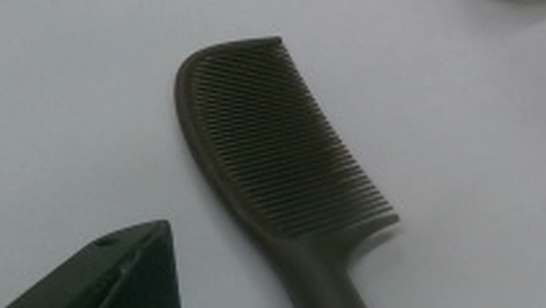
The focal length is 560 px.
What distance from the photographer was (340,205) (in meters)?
0.192

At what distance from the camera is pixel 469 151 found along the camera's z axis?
213 millimetres

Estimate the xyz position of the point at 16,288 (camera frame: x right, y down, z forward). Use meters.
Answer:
(-0.076, 0.041, 0.182)

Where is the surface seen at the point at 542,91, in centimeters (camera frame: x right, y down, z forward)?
(11.8, -2.8, 23.3)

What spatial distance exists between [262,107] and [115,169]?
0.188ft

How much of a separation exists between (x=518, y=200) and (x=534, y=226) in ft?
0.039

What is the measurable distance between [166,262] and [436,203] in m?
0.129

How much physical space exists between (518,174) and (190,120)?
0.125 metres

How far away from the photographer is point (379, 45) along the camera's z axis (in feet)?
0.821

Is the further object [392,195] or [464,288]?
[392,195]

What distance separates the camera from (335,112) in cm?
22.6

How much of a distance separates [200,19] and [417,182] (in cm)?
12.1

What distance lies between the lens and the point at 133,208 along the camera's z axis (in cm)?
19.9

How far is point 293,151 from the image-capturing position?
0.208 metres

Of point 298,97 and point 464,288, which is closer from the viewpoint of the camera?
point 464,288

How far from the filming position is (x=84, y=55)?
24.4 centimetres

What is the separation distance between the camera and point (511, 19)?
0.863 ft

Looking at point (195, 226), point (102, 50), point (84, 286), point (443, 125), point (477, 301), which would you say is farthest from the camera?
point (102, 50)

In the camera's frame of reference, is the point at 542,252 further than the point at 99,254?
Yes

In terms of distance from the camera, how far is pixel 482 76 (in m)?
0.239

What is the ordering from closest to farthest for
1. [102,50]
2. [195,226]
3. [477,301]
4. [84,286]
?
[84,286], [477,301], [195,226], [102,50]

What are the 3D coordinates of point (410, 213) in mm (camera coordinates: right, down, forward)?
(49, 21, 196)
